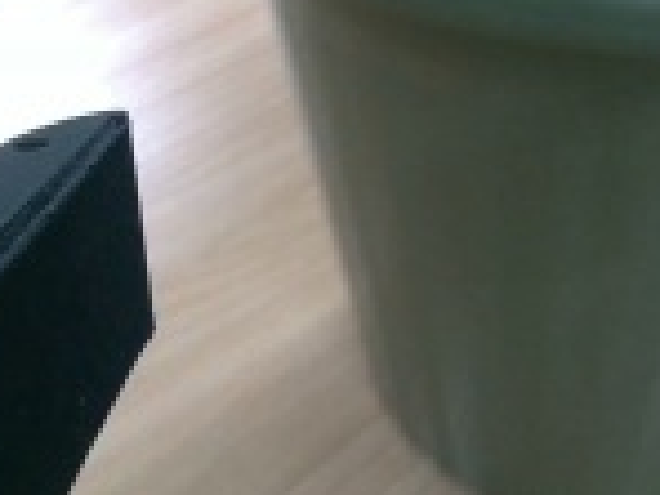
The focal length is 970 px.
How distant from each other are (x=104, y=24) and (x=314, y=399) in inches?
10.71

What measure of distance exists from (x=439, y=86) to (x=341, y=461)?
167 millimetres

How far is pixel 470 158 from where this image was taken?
0.630 ft

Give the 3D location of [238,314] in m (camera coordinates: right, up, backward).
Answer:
(-0.032, -0.024, -0.363)

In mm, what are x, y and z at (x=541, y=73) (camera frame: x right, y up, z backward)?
(37, 30, -164)

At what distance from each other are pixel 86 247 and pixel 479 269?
13.6 centimetres

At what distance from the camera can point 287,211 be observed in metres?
0.398

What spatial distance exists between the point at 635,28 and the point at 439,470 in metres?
0.195

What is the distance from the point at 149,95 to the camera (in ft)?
1.531

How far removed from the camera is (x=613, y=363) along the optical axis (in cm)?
22.4

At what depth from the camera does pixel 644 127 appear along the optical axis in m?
0.166

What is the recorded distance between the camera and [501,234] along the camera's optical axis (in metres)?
0.204

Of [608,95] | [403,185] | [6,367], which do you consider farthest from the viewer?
[403,185]

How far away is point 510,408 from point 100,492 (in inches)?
5.45

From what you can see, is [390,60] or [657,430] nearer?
[390,60]

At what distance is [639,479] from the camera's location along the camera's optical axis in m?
0.261

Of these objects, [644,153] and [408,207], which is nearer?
[644,153]

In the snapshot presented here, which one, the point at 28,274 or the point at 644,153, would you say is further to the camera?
the point at 644,153

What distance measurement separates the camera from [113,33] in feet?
1.667

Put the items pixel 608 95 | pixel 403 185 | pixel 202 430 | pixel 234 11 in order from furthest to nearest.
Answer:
pixel 234 11 > pixel 202 430 > pixel 403 185 > pixel 608 95

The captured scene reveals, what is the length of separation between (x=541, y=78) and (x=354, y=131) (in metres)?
0.058

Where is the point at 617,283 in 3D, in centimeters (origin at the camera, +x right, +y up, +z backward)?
(6.2, -0.8, -20.2)

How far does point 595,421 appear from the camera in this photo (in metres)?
0.243
